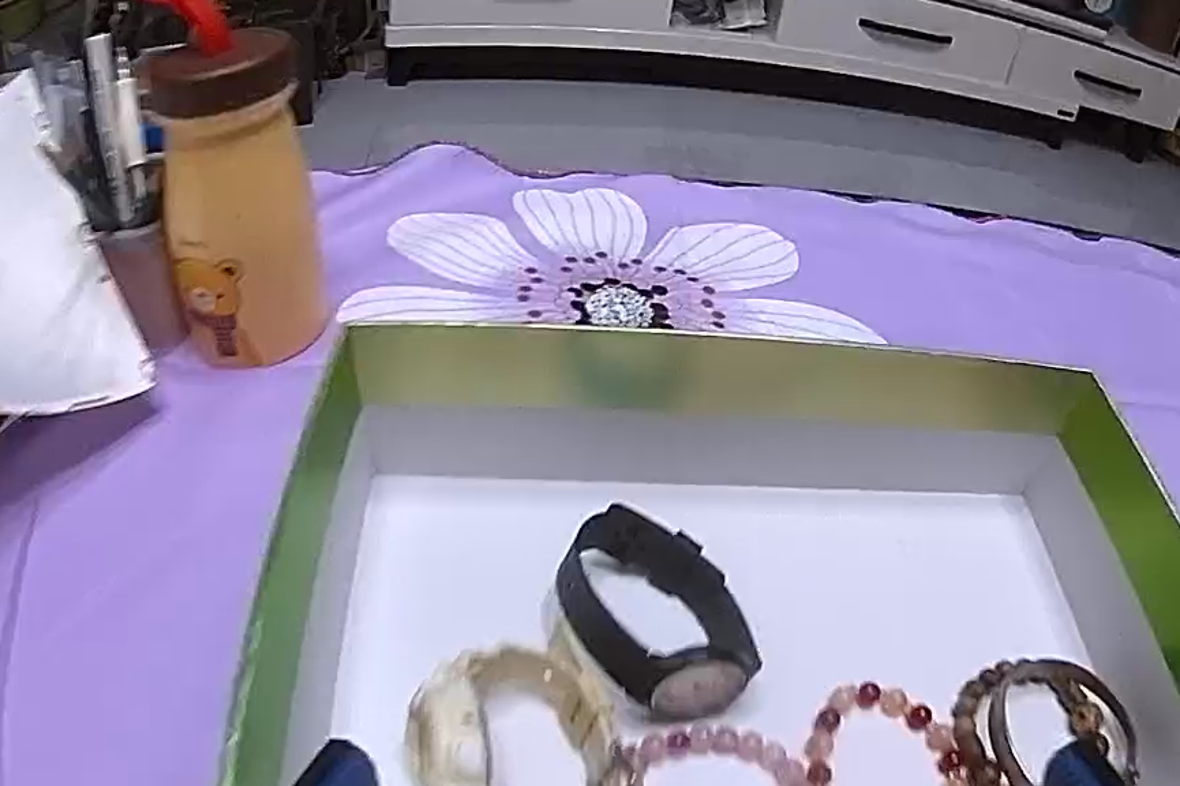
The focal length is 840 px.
<question>Assess: is the black watch too wide for a finger spread of 3 cm?
A) No
B) Yes</question>
<answer>B</answer>
<question>Which way, left or right, should the purple flower cloth near (74, 613) be dragged across the image to reach the black watch?
A) right
B) left</question>
<answer>A</answer>
<question>Which horizontal direction in the frame leads the black watch to the bear bottle?
A) right
B) left</question>
<answer>B</answer>
<question>With respect to the image's vertical axis, is the bear bottle displaced down or up from the purple flower cloth near (74, 613)?
A) down
B) up</question>
<answer>B</answer>
